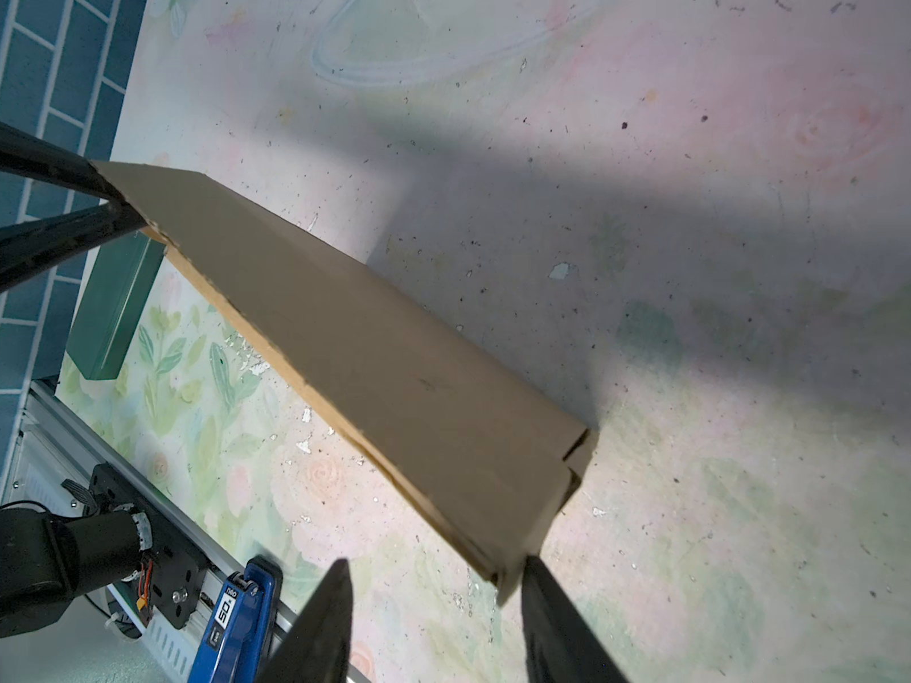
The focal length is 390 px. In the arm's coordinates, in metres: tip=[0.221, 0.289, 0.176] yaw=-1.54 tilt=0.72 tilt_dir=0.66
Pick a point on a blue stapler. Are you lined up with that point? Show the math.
Blue stapler: at (233, 648)
Spot straight below the gripper: (546, 467)
Offset right in the image ≈ -0.239 m
Offset up in the image ≈ -0.144 m
Image right, in the arm's axes = (cos(yaw), sin(yaw)) = (cos(-1.54), sin(-1.54)) = (0.031, -1.000)
Image up, in the arm's axes = (-sin(yaw), cos(yaw)) = (1.000, 0.031)
Move = offset right · image right + offset up · image up = -0.239 · (0.031, -1.000) + (-0.144) · (1.000, 0.031) = (-0.151, 0.235) m
Target = tip + move = (0.221, 0.289) + (-0.151, 0.235) = (0.070, 0.524) m
Length of the move = √((-0.151)² + 0.235²) = 0.279 m
Lined up (within 0.02 m)? 0.279 ≥ 0.02, so no
